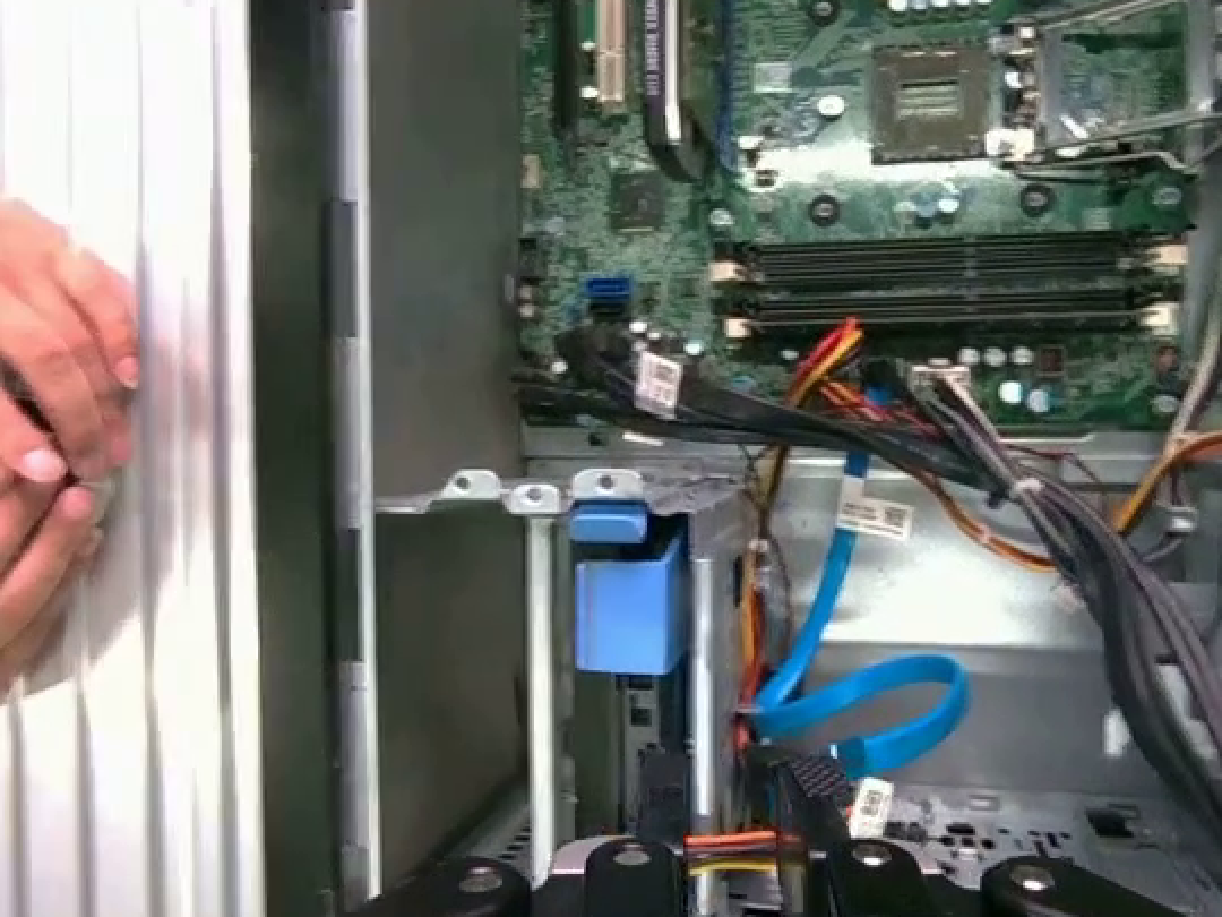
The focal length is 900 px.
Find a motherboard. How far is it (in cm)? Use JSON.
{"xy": [917, 118], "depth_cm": 32.6}
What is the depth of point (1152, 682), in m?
0.220
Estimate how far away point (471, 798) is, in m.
0.303
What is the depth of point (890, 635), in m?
0.350
